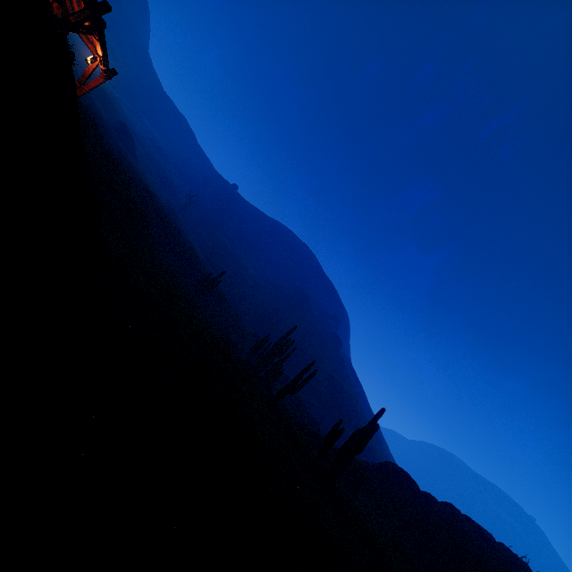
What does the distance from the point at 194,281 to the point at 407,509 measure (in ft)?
94.4

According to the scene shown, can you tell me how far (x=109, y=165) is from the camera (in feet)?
54.8

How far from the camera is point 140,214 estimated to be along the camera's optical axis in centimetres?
1853

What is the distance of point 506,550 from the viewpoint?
1952 cm

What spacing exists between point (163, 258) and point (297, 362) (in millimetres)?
35266

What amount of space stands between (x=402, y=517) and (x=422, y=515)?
4.36 ft

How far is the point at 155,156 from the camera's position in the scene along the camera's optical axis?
74688 millimetres

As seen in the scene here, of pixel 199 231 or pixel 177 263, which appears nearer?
pixel 177 263

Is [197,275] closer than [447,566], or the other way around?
[447,566]

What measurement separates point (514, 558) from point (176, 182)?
3439 inches

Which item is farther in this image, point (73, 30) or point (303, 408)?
point (303, 408)

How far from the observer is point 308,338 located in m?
63.2

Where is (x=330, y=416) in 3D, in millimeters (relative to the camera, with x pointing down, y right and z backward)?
(22290, 7531, -48688)

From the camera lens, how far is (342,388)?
57562 millimetres

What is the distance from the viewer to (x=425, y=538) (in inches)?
663

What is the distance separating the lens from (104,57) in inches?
439

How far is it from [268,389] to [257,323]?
34.8 m

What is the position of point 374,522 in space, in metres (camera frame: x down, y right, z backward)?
(12.04, 4.48, -14.56)

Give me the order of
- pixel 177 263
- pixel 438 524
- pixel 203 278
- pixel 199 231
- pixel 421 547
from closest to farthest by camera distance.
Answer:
pixel 421 547
pixel 438 524
pixel 203 278
pixel 177 263
pixel 199 231

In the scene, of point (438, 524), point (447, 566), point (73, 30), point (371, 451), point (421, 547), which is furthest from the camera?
point (371, 451)

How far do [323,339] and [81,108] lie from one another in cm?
5946

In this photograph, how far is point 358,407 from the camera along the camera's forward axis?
60.3m

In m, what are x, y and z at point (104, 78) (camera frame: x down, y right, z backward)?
(-9.23, -8.08, -12.70)
